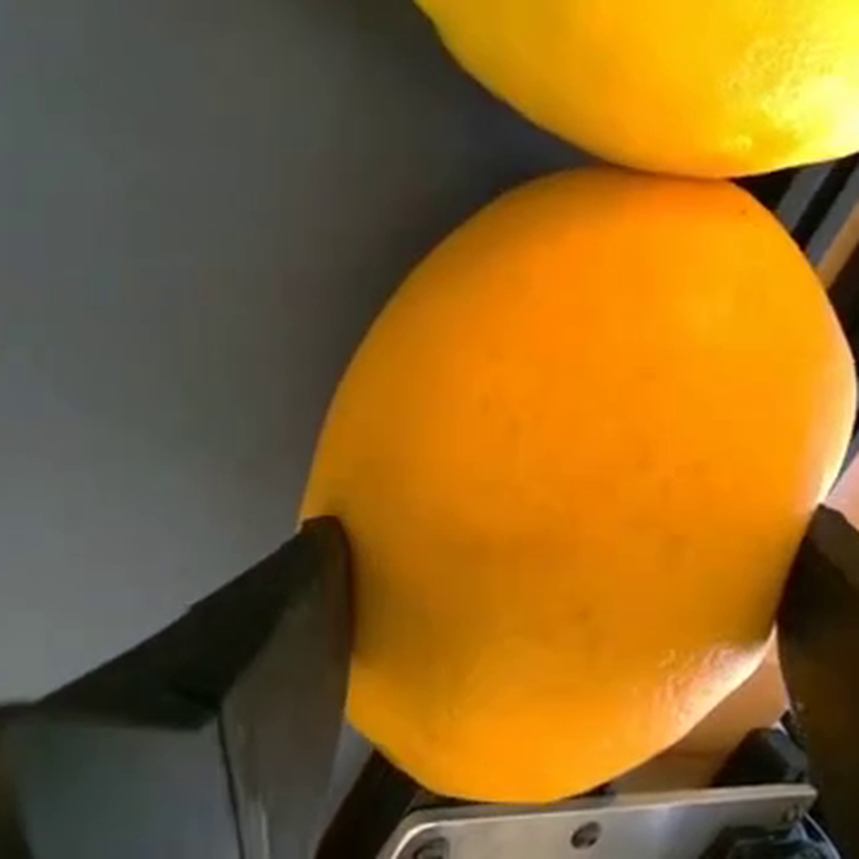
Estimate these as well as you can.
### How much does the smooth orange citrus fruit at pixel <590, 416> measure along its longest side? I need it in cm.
8.5 cm

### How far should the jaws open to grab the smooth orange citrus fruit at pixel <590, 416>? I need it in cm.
6.0 cm

